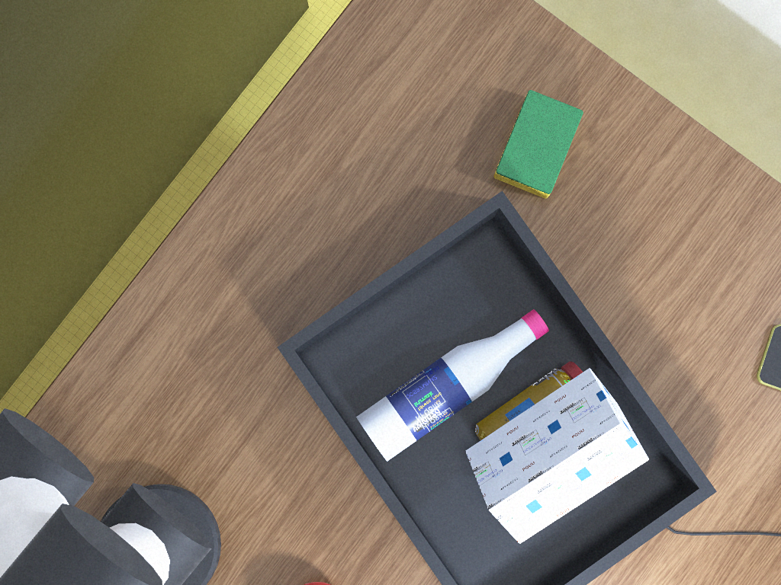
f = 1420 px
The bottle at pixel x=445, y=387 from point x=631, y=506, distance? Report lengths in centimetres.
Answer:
26 cm.
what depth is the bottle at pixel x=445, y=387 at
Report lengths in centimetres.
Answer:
155 cm.
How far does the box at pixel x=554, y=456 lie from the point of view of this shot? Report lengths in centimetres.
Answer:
144 cm.
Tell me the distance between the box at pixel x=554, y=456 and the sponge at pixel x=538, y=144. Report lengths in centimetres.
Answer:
37 cm.
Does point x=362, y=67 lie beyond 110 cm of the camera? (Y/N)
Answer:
Y.
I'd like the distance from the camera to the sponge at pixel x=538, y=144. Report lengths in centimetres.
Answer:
160 cm.
